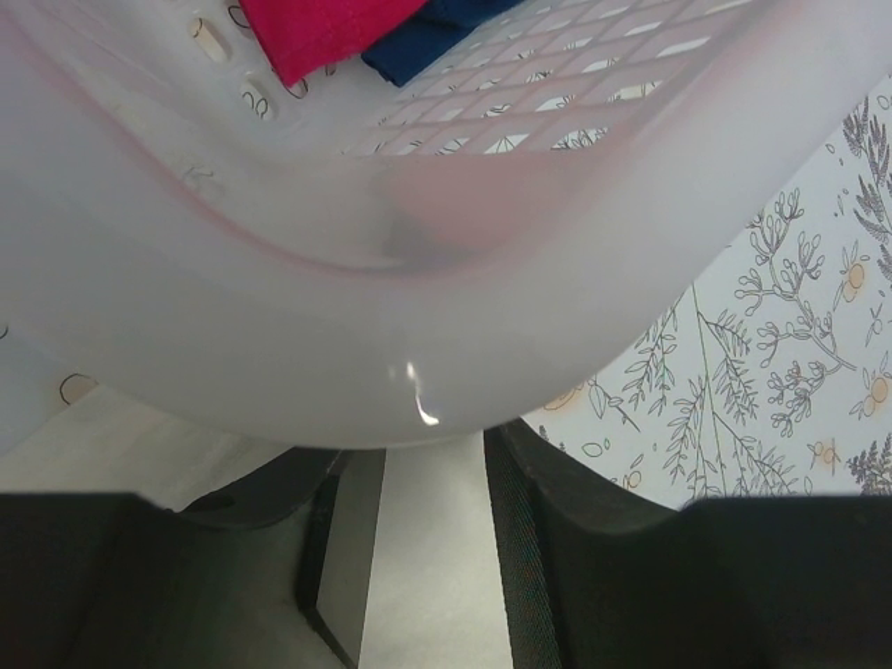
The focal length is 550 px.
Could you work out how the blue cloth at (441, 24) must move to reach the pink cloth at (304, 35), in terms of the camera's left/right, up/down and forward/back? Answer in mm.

31 mm to the left, 13 mm down and 18 mm back

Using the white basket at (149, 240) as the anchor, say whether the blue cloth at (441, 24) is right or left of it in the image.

Right

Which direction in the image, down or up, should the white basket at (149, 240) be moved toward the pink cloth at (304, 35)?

Up

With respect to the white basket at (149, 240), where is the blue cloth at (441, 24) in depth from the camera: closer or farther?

Farther

